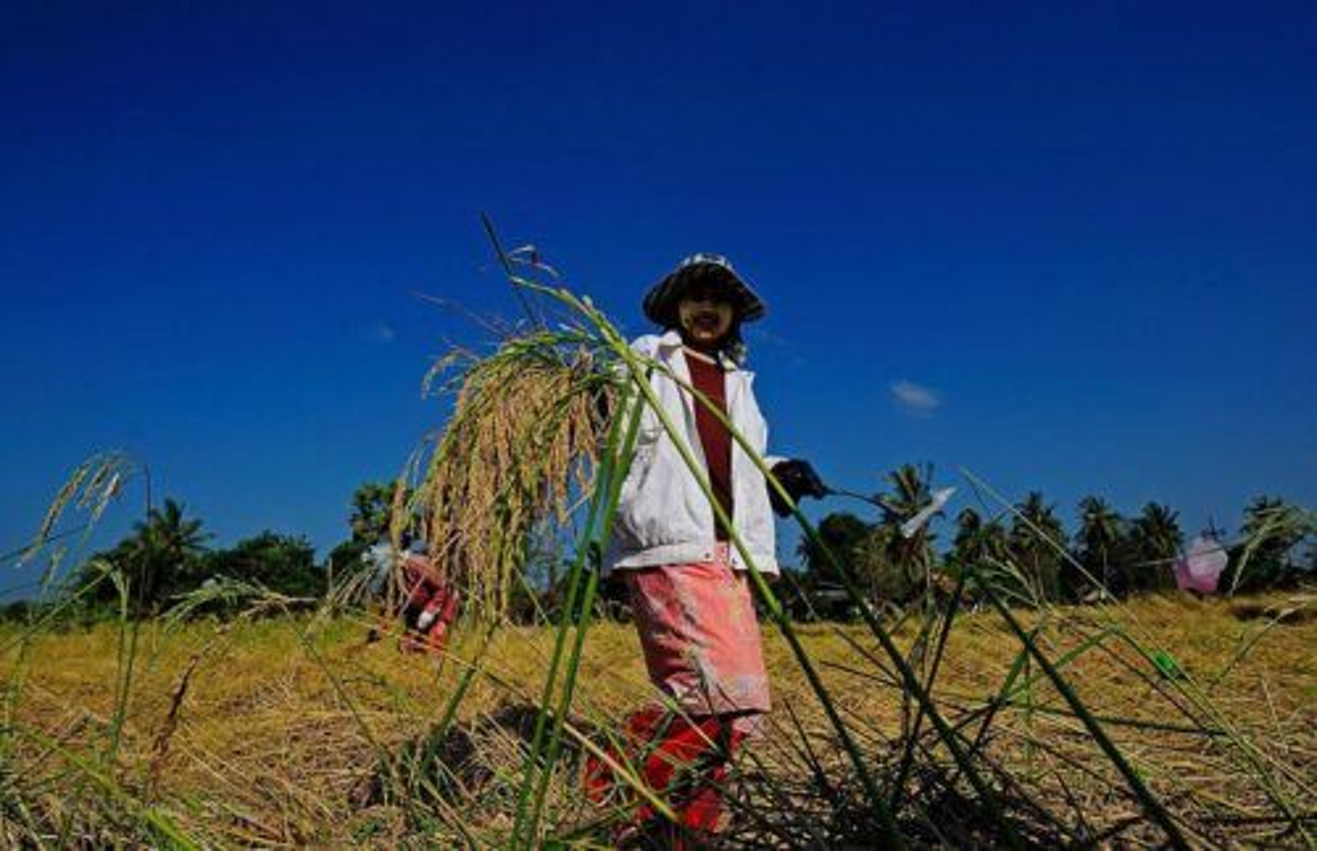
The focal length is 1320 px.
**Edge to edge, how wide is the red patterned sarong?**
approximately 0.43 m

**Guess the length of the wide-brimmed hat.**
approximately 0.33 m

**Guess how far the white long-sleeved jacket is from the lens.**
approximately 3.55 m

**The red patterned sarong — depth?**
approximately 3.37 m

**What depth does the camera see the wide-brimmed hat at?**
approximately 3.93 m

